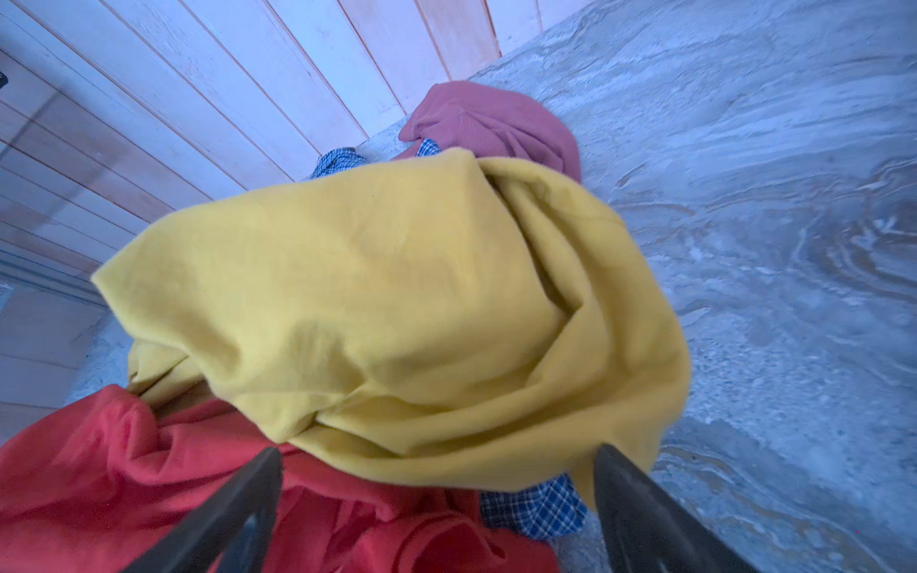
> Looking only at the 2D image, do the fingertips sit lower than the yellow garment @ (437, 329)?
yes
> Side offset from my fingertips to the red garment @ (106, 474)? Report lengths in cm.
left by 15.7 centimetres
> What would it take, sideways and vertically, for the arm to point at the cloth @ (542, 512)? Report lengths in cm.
right by 5.6 centimetres and down by 8.5 centimetres
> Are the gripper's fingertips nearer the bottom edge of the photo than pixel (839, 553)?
no
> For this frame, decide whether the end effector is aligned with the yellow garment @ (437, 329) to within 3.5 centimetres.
yes
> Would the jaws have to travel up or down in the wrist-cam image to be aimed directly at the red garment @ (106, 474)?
down
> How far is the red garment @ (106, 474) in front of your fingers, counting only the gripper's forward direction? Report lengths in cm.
3.8 centimetres
